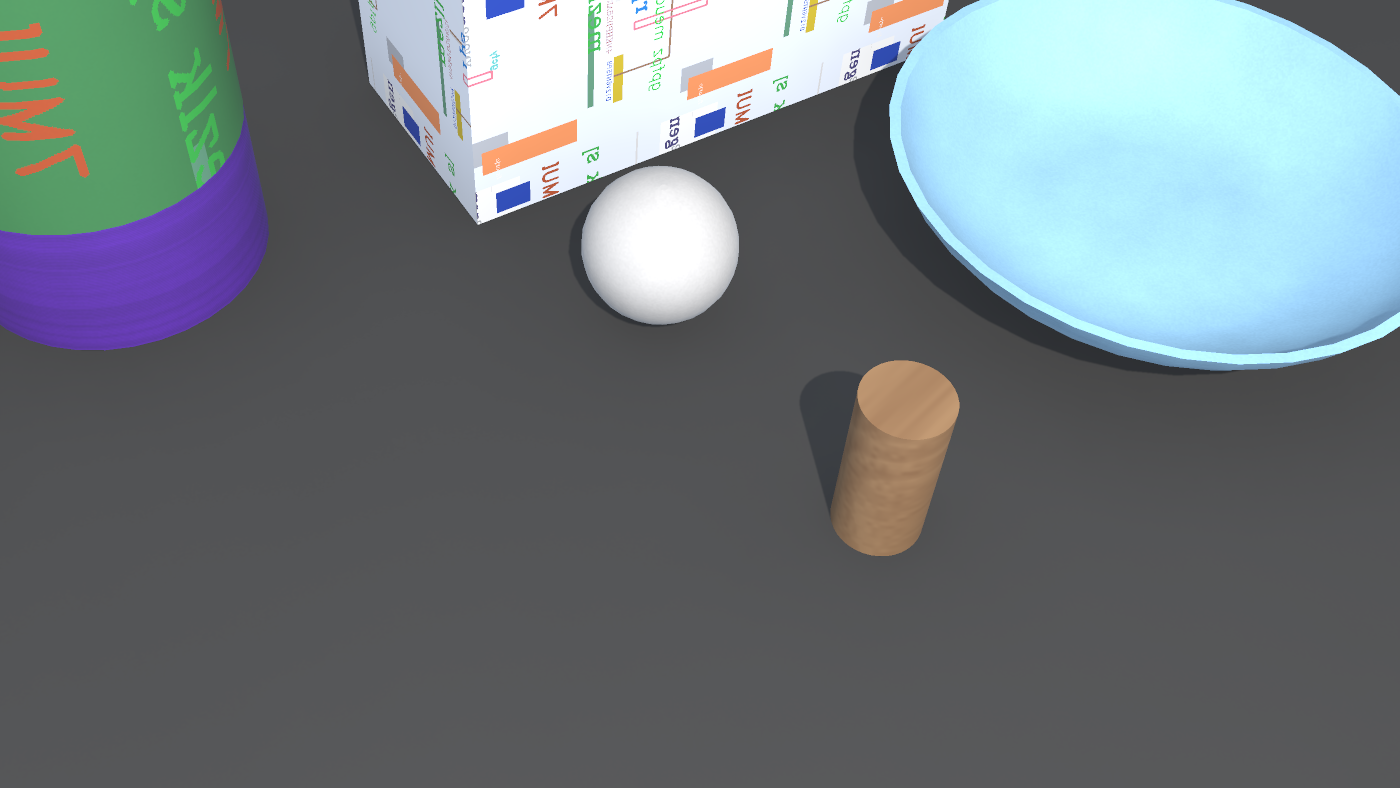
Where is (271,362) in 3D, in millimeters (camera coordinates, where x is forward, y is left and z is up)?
(374, 106, 8)

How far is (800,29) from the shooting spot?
0.427 meters

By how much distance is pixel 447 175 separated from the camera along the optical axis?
414mm

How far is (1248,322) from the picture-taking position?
15.65 inches

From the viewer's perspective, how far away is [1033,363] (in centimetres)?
39.0

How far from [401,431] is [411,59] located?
10.5 cm

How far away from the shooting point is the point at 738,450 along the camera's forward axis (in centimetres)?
36.6

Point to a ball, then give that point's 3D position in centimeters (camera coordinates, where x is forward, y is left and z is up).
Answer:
[660,245], at (36.1, 0.9, 3.6)

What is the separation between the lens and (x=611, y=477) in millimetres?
359

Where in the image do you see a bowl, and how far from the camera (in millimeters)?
(1160,176), 434 millimeters

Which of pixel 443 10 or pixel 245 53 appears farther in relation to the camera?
pixel 245 53

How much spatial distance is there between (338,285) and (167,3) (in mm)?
93

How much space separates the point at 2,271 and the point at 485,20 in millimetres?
128

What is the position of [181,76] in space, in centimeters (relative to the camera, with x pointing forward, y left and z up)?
(33.3, 11.4, 7.0)

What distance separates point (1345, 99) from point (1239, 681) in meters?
0.187

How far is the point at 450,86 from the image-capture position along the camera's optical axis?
38.3cm

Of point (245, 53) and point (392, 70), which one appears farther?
point (245, 53)

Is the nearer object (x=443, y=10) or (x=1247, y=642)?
(x=1247, y=642)

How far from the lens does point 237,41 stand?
1.482 feet
